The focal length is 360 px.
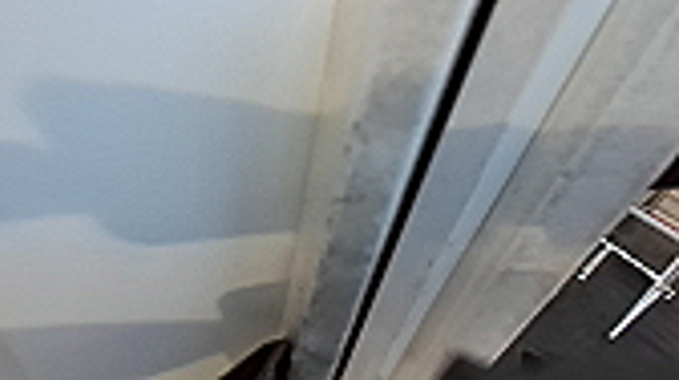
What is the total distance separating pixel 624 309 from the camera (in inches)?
60.30

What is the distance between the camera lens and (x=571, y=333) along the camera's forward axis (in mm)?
1383

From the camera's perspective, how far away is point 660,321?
1.511 metres

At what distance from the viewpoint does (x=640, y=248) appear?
73.70 inches

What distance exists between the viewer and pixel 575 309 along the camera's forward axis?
148.6 cm

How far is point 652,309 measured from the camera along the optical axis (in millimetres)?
1561

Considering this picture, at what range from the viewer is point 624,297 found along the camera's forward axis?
1585 mm

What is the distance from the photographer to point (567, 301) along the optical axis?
4.960 ft

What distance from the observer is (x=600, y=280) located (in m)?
1.647
